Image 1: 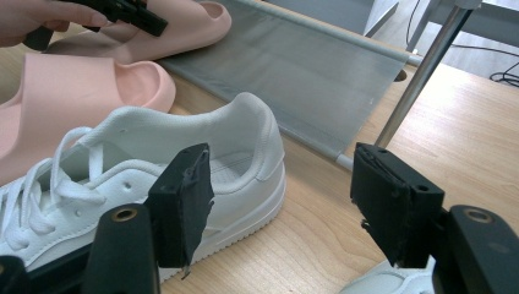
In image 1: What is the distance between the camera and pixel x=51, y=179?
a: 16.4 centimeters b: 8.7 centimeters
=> a
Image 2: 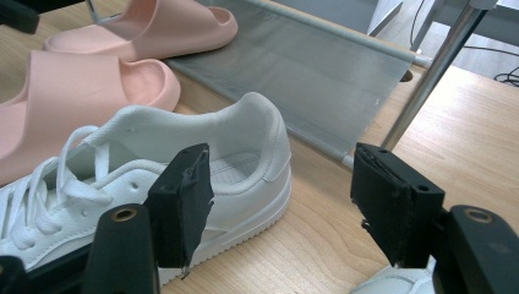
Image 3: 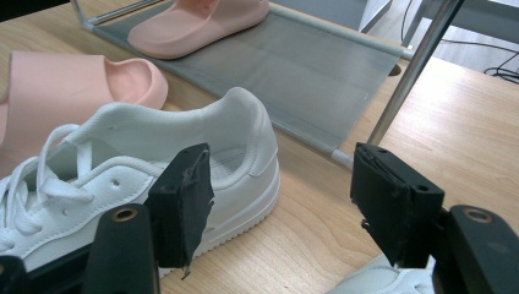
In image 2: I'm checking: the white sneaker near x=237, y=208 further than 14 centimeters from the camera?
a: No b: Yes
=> b
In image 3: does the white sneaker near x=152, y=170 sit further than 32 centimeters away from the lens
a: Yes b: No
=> b
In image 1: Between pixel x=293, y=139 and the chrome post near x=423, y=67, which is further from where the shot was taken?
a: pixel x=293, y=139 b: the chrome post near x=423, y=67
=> a
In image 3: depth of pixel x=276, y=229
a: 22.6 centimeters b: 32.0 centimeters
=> a
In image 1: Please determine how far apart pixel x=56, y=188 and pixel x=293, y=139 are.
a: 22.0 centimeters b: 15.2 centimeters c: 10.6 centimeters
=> a
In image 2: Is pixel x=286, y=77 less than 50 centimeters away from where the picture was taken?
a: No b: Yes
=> b
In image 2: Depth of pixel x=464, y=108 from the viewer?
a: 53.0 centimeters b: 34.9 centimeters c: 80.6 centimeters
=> b
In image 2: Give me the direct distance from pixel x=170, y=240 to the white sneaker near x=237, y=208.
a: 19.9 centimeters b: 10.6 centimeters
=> b
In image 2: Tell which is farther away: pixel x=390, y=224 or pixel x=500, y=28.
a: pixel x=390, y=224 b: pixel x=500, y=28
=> b
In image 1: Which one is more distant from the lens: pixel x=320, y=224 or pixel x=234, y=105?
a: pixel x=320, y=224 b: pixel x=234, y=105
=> a
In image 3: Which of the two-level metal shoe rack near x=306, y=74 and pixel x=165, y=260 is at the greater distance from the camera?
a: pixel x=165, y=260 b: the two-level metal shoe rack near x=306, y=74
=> b
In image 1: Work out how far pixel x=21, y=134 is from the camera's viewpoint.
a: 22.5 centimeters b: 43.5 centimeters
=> a
